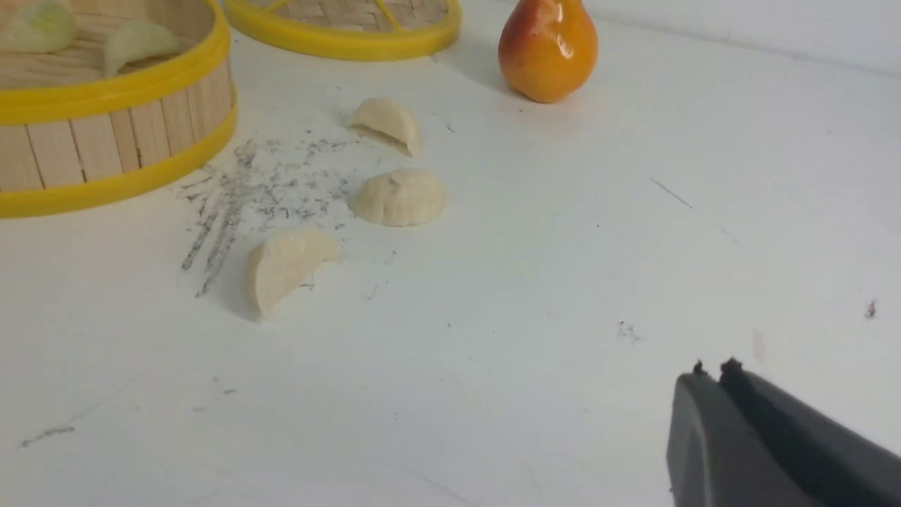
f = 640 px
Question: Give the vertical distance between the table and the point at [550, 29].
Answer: 0.061m.

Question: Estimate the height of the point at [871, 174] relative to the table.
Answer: 0.000m.

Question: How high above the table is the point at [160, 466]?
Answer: 0.000m.

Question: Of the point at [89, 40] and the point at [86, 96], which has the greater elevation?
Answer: The point at [86, 96].

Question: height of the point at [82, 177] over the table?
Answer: 0.017m.

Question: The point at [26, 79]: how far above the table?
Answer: 0.029m.

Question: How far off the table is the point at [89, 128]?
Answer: 0.045m.

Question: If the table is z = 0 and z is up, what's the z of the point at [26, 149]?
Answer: 0.038m.

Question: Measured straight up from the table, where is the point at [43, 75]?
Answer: 0.029m.

